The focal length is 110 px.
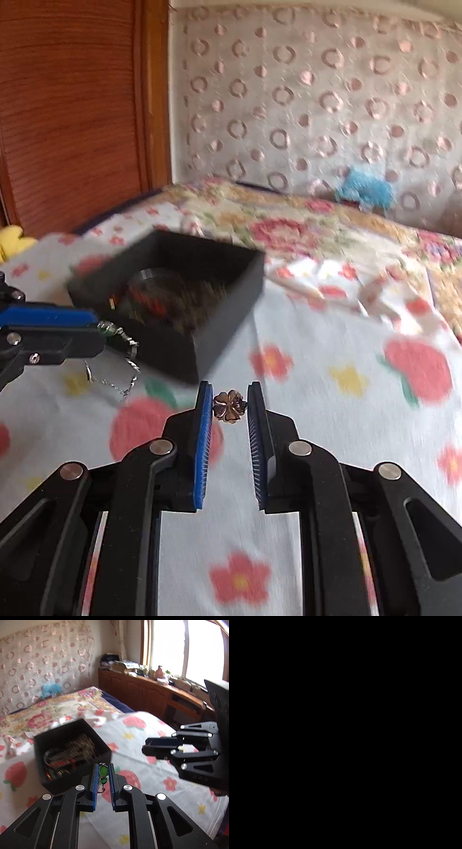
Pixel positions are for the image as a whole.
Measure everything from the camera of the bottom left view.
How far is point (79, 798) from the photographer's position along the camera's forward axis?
6.6cm

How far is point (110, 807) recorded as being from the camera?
0.507 feet

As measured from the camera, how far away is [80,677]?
69.33 inches

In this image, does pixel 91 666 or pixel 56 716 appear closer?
pixel 56 716

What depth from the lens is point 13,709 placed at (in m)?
1.24

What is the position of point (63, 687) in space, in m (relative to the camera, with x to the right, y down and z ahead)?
(-0.906, -0.874, 1.697)

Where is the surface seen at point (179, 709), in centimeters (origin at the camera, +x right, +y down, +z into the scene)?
(75.3, -28.6, 105.9)

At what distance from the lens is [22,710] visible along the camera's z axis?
0.90m

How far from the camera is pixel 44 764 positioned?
184mm

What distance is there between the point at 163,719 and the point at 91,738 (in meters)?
1.31

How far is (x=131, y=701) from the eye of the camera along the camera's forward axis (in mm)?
1602

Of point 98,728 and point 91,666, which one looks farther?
point 91,666

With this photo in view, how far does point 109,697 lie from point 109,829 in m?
1.24

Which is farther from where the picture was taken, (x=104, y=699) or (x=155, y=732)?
(x=104, y=699)

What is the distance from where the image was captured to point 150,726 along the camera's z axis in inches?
13.74

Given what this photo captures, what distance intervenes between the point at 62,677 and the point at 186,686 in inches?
77.88

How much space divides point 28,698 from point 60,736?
1867 millimetres

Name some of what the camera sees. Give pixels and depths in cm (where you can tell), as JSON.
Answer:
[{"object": "green-stone bracelet", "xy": [103, 770]}, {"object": "black jewelry box", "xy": [75, 775], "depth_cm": 15.4}, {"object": "bedspread", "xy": [105, 829], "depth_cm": 12.3}]
